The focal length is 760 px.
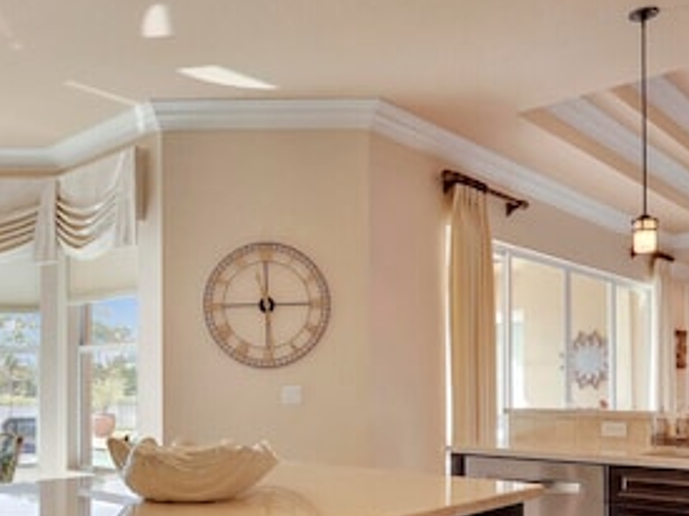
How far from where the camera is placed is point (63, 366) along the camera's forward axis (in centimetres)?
542

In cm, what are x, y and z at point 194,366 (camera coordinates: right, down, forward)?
(-87, 63, 426)

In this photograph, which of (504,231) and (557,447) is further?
(504,231)

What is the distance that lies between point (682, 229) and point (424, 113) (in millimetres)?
4459

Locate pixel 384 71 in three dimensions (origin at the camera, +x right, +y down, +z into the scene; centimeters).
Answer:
(17, -94, 417)

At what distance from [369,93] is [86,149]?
6.35ft

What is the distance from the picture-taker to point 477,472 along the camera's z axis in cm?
366

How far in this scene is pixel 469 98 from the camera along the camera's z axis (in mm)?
4610

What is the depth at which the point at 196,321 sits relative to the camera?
4297 mm

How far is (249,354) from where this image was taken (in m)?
4.30

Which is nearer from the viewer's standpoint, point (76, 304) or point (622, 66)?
point (622, 66)

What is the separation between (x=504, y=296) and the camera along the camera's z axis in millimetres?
6132

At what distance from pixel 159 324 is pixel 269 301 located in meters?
0.65

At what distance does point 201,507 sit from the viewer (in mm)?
1790

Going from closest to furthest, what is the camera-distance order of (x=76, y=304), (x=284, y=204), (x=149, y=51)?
(x=149, y=51), (x=284, y=204), (x=76, y=304)

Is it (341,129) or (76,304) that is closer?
(341,129)

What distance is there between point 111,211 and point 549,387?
13.5ft

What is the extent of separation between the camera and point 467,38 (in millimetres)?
3859

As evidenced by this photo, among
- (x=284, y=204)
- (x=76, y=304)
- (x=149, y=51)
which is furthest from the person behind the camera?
(x=76, y=304)

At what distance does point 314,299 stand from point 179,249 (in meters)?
0.83

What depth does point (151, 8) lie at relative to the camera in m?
3.36

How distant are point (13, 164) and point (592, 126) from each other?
4017 mm

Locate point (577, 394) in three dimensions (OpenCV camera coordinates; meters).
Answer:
(2.06, 1.27, 7.17)
